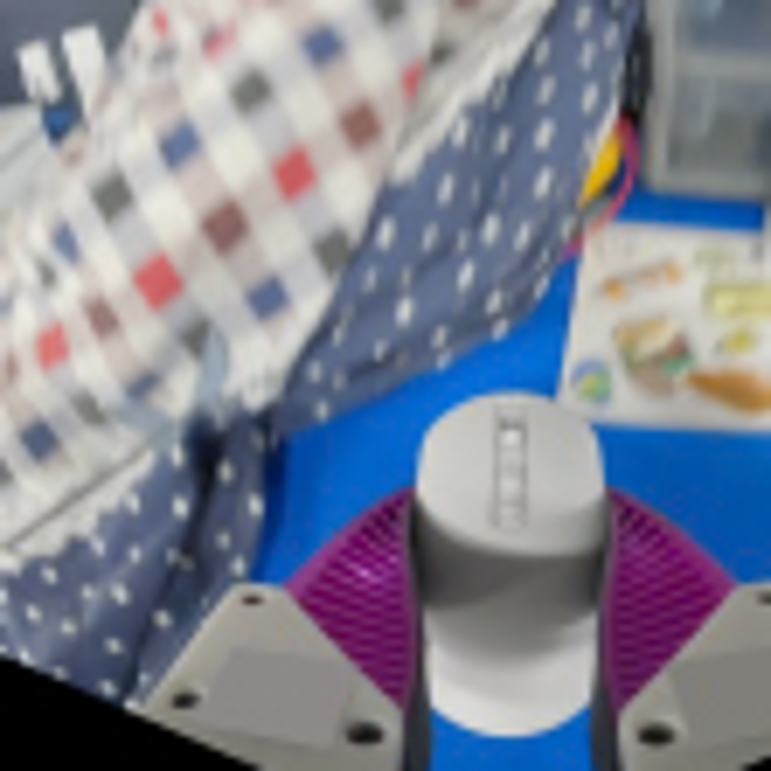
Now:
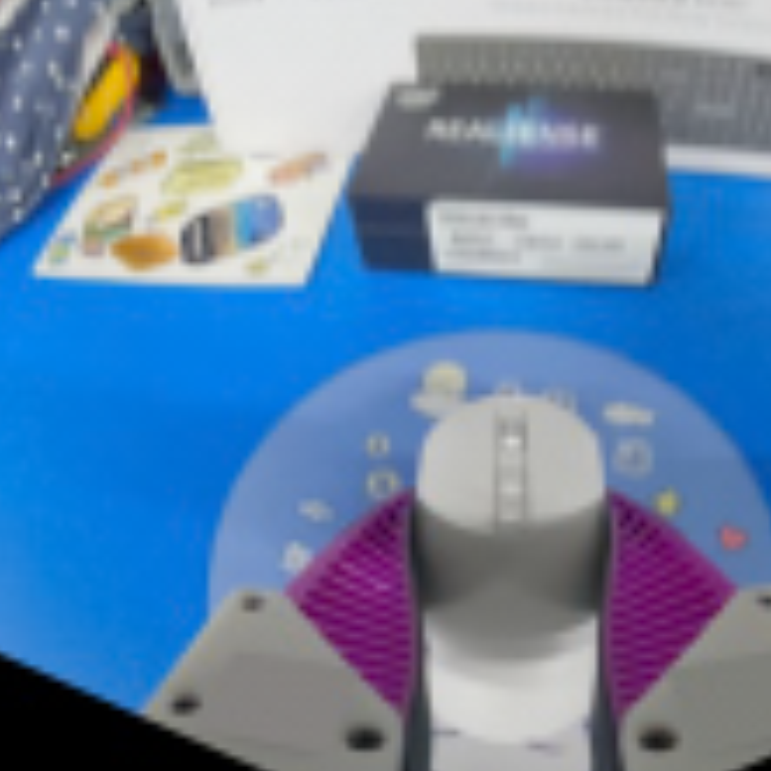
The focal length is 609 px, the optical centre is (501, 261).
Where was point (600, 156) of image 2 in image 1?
out of view
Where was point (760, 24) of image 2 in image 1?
out of view
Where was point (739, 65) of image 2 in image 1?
out of view
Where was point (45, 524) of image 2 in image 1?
hidden
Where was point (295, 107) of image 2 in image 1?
out of view
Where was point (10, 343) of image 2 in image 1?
hidden
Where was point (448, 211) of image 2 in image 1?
out of view
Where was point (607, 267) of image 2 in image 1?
out of view
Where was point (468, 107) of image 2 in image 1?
out of view
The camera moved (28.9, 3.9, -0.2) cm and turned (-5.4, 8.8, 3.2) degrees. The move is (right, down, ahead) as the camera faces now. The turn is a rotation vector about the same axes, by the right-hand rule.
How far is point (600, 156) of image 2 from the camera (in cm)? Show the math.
Same point in image 1: out of view, so can't triangulate
Depth: about 27.5 cm
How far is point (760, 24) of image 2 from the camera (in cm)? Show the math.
Same point in image 1: out of view, so can't triangulate
Depth: about 27.1 cm
